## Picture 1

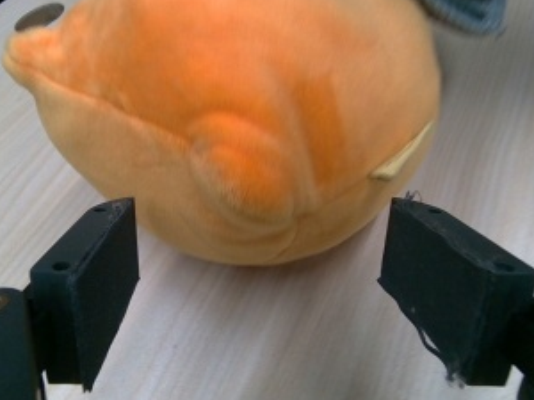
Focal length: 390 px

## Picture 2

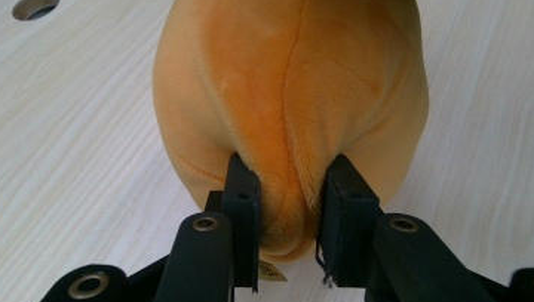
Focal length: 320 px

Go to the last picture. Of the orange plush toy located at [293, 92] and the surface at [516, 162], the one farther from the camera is the surface at [516, 162].
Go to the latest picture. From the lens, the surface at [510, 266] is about 0.173 m away.
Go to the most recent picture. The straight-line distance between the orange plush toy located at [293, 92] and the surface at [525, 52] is 0.259 m.
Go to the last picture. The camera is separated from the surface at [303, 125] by 0.083 m.
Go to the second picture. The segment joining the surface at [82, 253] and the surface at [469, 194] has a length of 0.237 m.
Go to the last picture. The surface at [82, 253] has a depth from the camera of 0.191 m.
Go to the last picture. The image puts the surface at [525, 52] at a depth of 0.249 m.
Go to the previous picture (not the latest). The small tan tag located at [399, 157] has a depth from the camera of 0.102 m.
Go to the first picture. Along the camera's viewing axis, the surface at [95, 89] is 0.092 m out.
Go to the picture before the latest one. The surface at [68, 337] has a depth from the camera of 0.066 m.
